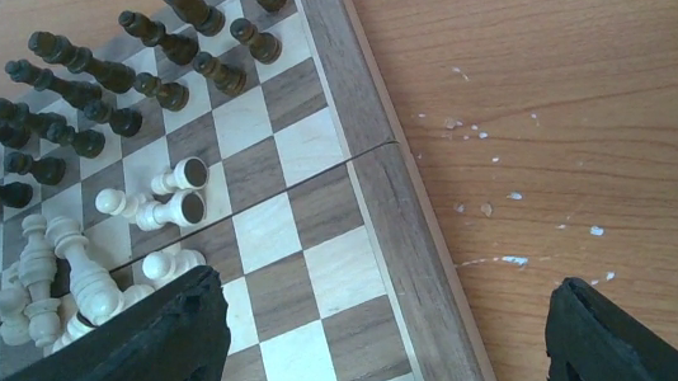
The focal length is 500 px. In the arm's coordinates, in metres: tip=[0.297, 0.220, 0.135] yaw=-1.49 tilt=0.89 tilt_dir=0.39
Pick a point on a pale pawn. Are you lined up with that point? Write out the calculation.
Pale pawn: pixel (163, 267)
Spot straight below the gripper: (500, 301)
Offset right in the image ≈ -0.141 m
Offset up in the image ≈ 0.015 m
Image right, in the arm's axes = (cos(yaw), sin(yaw)) = (cos(-1.49), sin(-1.49)) = (0.081, -0.997)
Image up, in the arm's axes = (-sin(yaw), cos(yaw)) = (0.997, 0.081)
Move = offset right · image right + offset up · image up = -0.141 · (0.081, -0.997) + 0.015 · (0.997, 0.081) = (0.004, 0.142) m
New position = tip + move = (0.297, 0.220) + (0.004, 0.142) = (0.301, 0.362) m
Distance to move = √(0.004² + 0.142²) = 0.142 m
Lined up (within 0.02 m)? 0.142 ≥ 0.02, so no
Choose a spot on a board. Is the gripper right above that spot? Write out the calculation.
Board: pixel (349, 315)
Spot straight below the gripper: (500, 301)
Offset right in the image ≈ -0.056 m
Offset up in the image ≈ -0.005 m
Image right, in the arm's axes = (cos(yaw), sin(yaw)) = (cos(-1.49), sin(-1.49)) = (0.081, -0.997)
Image up, in the arm's axes = (-sin(yaw), cos(yaw)) = (0.997, 0.081)
Move = offset right · image right + offset up · image up = -0.056 · (0.081, -0.997) + (-0.005) · (0.997, 0.081) = (-0.010, 0.055) m
New position = tip + move = (0.297, 0.220) + (-0.010, 0.055) = (0.287, 0.275) m
Distance to move = √((-0.010)² + 0.055²) = 0.056 m
Lined up (within 0.02 m)? 0.056 ≥ 0.02, so no
